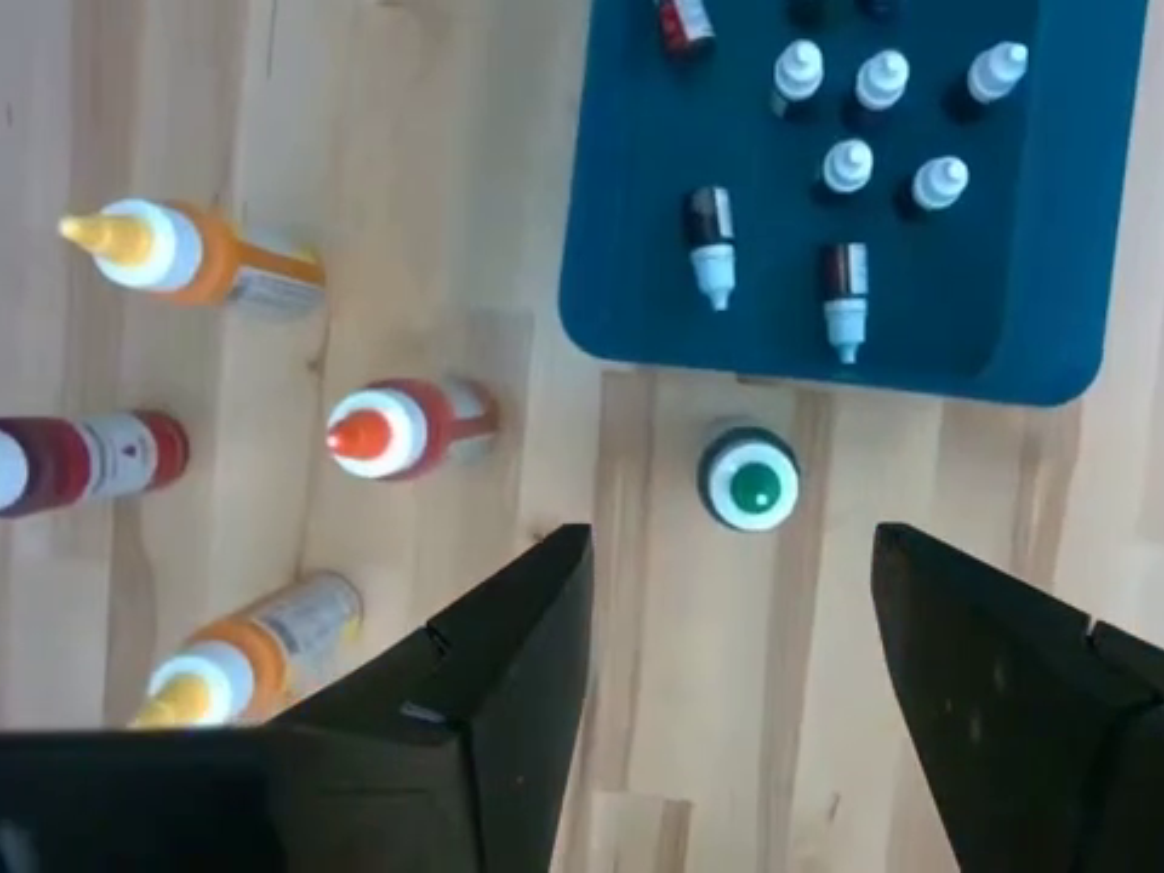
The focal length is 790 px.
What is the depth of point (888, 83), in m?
0.285
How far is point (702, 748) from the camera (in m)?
0.346
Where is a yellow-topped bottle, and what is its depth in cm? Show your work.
Position in the image: (170, 250)
Endpoints: (178, 301), (206, 213)
Size in pixels = √((206 − 178)² + (301 − 213)²) = 92 px
Real size ≈ 3.0 cm
Distance = focal length × real size / size in pixels = 790 × 3.0 / 92 = 25.8 cm
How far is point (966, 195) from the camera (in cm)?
32.4
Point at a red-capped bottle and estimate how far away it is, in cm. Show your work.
Position in the image: (13, 469)
Endpoints: (43, 418), (48, 510)
Size in pixels = √((48 − 43)² + (510 − 418)²) = 92 px
Real size ≈ 3.2 cm
Distance = focal length × real size / size in pixels = 790 × 3.2 / 92 = 27.5 cm
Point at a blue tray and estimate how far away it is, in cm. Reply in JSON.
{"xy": [988, 301], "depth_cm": 32.7}
